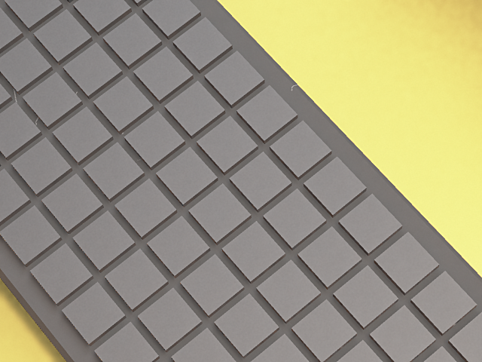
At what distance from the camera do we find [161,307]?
0.460 meters

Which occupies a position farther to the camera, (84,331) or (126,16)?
(126,16)

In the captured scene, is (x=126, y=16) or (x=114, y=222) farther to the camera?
(x=126, y=16)

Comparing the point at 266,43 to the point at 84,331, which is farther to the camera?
the point at 266,43

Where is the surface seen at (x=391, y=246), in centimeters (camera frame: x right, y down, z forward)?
(5.3, 2.3, 46.4)

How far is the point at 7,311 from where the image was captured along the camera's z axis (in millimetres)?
481

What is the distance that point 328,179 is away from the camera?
1.557ft

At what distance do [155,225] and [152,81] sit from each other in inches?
2.26

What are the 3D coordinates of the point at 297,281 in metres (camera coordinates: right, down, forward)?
(0.020, 0.035, 0.461)

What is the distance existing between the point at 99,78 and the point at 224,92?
0.048 meters

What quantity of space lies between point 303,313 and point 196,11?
4.91 inches

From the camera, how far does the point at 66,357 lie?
0.460 meters

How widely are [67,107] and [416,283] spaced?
0.473 ft

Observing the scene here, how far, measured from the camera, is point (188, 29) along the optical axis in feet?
1.654

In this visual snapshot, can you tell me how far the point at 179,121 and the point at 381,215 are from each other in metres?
0.082

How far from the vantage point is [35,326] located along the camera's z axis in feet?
1.569

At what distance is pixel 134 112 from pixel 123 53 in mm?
25

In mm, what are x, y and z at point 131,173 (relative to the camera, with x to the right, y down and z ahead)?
(-40, -3, 480)

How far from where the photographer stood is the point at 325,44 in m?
0.514

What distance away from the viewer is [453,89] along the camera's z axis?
504mm

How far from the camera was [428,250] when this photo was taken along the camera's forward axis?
46.6 cm
